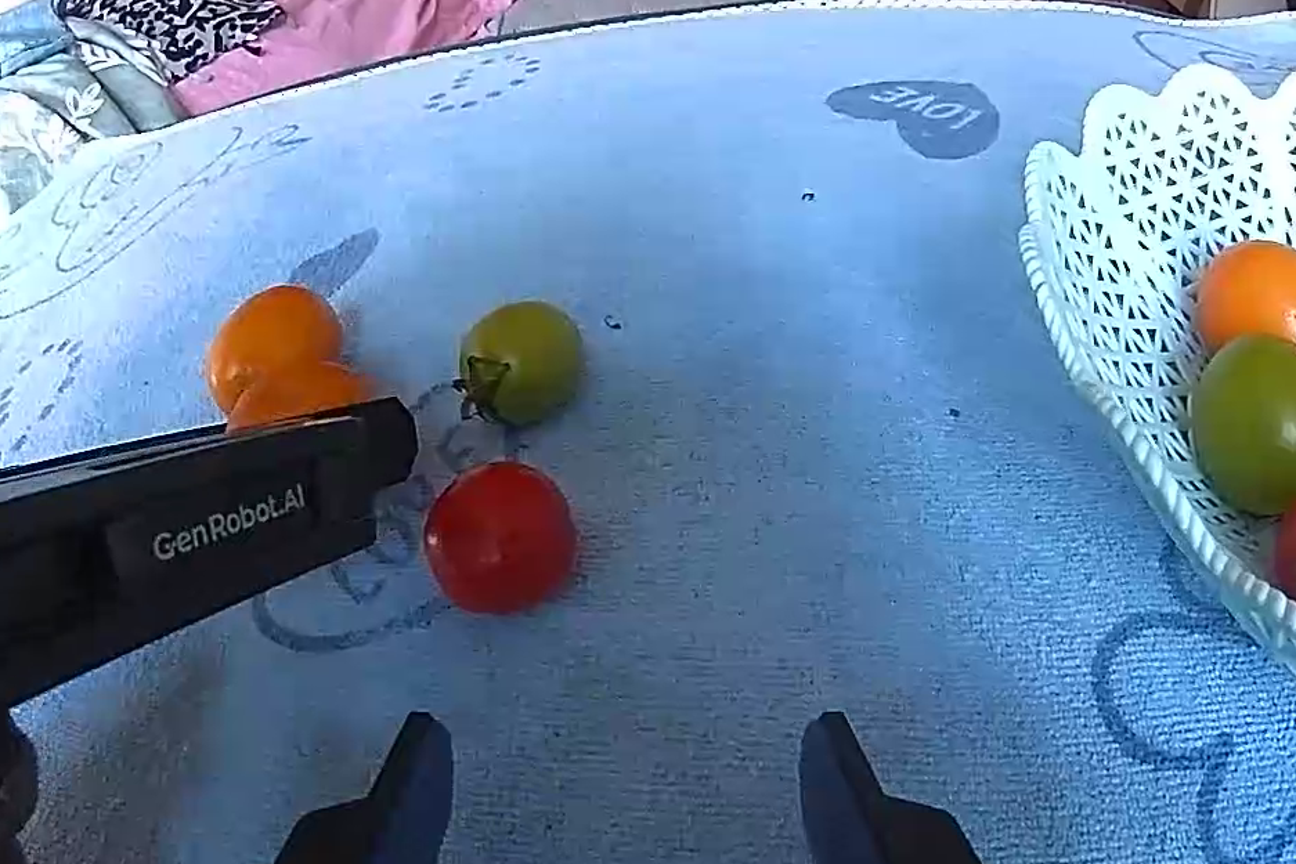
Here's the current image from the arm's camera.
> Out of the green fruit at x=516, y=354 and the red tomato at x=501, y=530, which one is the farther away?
The green fruit, by depth.
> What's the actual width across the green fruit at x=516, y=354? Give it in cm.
2.8 centimeters wide.
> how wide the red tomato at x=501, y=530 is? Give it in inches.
1.1 inches wide.
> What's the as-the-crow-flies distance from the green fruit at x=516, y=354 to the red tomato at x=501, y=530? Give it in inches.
~2.0 inches
